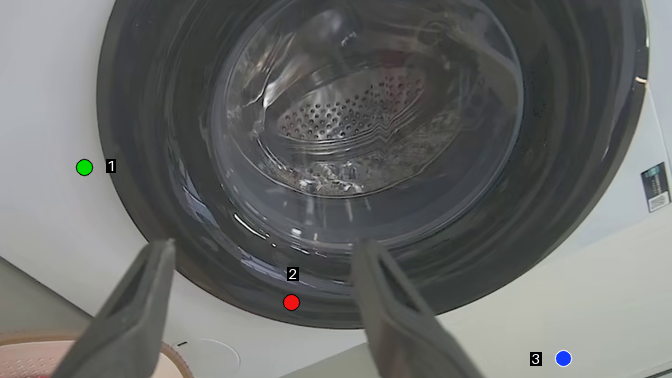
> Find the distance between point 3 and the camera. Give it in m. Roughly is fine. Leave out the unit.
1.53
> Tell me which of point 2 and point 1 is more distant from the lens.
point 2
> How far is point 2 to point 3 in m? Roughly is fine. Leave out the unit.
1.32
